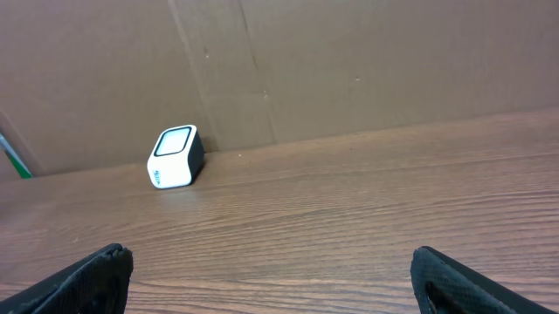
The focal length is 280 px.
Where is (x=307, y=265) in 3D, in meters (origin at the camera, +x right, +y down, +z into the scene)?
(0.034, 0.125, 0.322)

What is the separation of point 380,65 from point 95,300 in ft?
1.864

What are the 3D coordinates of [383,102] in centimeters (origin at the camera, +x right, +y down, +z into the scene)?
(21.7, -10.8, 57.4)

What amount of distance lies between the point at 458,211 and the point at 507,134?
0.228 meters

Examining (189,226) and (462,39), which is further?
(462,39)

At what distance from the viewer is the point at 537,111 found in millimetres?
513

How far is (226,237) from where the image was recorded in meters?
0.396

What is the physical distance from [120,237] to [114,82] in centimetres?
40.2

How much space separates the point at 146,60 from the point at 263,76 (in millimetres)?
269

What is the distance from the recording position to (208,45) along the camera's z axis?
584 mm

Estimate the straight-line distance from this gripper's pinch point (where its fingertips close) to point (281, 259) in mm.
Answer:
260

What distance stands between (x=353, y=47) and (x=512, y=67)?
0.928 feet

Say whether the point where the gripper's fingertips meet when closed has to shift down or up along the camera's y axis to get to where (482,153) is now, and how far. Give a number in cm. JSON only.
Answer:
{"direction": "up", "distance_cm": 3.9}

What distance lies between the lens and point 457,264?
7.7 centimetres

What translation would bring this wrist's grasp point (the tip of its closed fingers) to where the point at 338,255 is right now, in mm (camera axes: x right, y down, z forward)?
(70, 80, 228)

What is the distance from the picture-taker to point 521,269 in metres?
0.260

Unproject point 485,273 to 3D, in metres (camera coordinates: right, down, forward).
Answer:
(0.196, 0.111, 0.264)

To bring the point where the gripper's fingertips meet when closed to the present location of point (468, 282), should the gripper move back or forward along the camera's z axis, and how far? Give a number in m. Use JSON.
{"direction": "back", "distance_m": 0.026}

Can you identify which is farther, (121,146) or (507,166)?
(121,146)

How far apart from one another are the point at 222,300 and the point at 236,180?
26.2 centimetres

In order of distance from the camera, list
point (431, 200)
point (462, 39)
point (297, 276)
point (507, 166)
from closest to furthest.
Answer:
point (297, 276) < point (431, 200) < point (507, 166) < point (462, 39)

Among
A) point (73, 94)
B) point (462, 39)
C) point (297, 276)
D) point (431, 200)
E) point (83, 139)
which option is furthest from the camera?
point (83, 139)

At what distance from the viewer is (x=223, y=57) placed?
0.590 m

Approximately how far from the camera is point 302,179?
0.489 meters

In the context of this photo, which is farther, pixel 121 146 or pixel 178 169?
pixel 121 146

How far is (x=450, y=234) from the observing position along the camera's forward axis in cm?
31.3

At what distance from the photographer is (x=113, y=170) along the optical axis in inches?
29.55
